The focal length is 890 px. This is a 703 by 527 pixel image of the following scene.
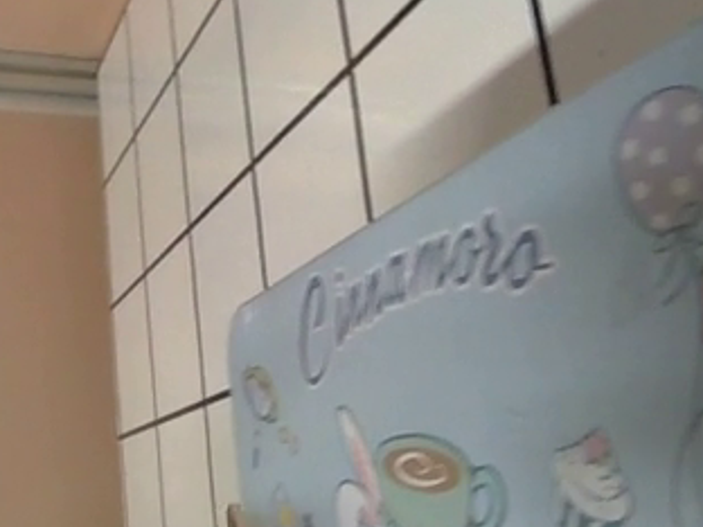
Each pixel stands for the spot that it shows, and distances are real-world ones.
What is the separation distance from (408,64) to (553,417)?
198mm

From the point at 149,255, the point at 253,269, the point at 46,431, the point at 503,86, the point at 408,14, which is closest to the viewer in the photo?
the point at 503,86

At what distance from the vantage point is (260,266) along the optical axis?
41.4cm

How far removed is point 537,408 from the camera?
0.418 feet

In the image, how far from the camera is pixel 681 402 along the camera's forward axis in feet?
0.346

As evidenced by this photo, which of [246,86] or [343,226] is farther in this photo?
[246,86]

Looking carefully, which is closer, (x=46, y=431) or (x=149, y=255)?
(x=149, y=255)

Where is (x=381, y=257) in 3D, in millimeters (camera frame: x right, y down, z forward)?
(5, -1, 165)

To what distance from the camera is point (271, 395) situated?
0.695 feet

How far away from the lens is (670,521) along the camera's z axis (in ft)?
0.350

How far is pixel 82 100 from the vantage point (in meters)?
0.786

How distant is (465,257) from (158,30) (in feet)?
1.536

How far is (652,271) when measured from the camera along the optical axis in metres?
0.110

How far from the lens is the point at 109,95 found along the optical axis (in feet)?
2.245

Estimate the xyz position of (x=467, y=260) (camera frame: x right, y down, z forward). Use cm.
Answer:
(1.8, 0.0, 14.2)

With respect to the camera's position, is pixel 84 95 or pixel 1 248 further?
pixel 84 95

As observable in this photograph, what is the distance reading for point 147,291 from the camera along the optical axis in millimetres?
585

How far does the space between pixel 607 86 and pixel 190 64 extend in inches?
16.56

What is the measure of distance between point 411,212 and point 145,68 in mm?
475

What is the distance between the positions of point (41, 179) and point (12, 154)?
0.033m

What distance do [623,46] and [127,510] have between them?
0.527 meters

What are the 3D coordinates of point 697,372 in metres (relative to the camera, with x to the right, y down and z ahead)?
(0.039, 0.012, 0.104)

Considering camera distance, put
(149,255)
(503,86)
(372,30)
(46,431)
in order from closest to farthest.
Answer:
(503,86), (372,30), (149,255), (46,431)
